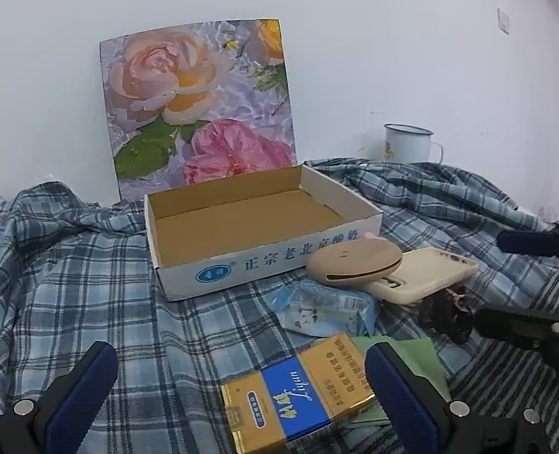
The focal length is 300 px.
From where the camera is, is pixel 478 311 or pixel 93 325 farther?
pixel 93 325

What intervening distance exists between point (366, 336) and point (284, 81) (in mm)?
415

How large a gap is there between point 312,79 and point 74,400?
0.598 metres

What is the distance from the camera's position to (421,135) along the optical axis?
516mm

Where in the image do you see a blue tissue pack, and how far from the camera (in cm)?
(322, 315), 21.3 cm

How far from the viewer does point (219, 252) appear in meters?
0.315

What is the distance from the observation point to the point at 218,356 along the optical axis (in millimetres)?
200

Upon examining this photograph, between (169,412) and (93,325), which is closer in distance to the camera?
(169,412)

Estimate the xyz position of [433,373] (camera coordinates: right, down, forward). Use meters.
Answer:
(0.110, 0.096, 0.168)

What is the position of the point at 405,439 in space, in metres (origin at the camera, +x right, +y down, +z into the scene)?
(0.041, 0.062, 0.068)

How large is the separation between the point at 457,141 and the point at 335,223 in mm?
676

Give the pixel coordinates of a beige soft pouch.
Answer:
(354, 260)

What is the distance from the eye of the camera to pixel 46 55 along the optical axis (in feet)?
1.044

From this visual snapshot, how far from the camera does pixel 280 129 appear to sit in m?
0.478

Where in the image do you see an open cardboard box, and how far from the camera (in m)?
[261, 226], 0.365 m

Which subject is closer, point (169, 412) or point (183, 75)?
point (169, 412)

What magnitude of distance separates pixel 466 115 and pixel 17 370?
110.9 centimetres

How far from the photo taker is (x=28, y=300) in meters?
0.220

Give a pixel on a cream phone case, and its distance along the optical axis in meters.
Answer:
(427, 274), 0.240 meters

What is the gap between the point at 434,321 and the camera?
0.674 ft

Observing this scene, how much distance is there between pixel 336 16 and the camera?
0.493 metres

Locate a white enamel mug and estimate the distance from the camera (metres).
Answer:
[408,143], 0.529 metres
